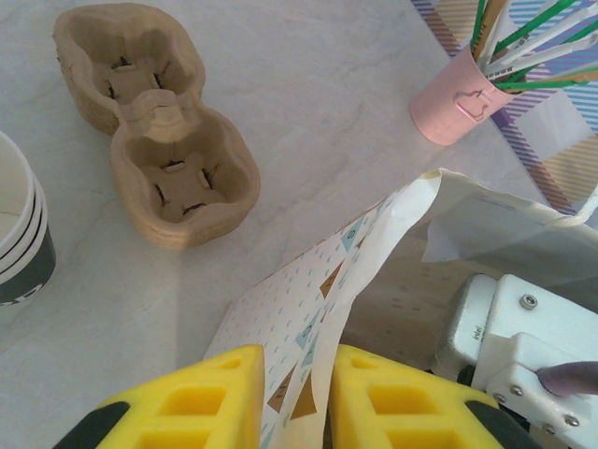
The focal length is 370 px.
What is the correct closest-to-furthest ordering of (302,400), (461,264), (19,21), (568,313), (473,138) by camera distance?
(302,400)
(568,313)
(461,264)
(19,21)
(473,138)

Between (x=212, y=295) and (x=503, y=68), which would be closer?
(x=212, y=295)

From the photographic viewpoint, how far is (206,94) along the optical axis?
414 mm

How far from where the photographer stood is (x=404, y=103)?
1.768 feet

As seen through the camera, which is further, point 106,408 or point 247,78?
point 247,78

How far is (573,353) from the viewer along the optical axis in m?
0.120

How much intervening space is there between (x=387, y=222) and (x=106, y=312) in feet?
0.914

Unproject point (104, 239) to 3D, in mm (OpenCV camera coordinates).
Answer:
(-166, 12, 320)

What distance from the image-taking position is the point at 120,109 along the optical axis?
283 millimetres

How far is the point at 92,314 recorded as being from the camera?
297mm

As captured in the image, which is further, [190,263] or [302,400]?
[190,263]

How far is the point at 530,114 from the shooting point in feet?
2.084

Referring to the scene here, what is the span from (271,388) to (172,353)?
0.212 metres

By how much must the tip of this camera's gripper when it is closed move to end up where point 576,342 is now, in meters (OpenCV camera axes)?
(0.096, 0.005, 0.031)

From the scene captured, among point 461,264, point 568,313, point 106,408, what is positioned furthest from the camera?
point 461,264

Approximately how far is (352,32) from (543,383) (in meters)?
0.563

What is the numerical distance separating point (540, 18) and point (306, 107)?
296mm

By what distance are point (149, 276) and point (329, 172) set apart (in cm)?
23.4

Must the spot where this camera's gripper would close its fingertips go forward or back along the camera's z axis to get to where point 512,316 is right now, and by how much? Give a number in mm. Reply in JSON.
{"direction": "forward", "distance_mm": 35}

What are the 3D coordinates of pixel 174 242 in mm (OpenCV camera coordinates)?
(-92, 13, 283)

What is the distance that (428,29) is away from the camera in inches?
25.11

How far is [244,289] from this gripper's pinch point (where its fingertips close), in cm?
26.5

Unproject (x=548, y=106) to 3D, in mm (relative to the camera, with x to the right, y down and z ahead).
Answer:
(427, -201, 609)

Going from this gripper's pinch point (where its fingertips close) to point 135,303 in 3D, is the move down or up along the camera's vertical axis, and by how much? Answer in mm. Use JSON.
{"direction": "down", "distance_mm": 31}

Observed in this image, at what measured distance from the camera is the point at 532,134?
0.644 meters

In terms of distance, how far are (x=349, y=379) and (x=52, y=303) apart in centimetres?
29.9

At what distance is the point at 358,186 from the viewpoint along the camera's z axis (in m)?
0.450
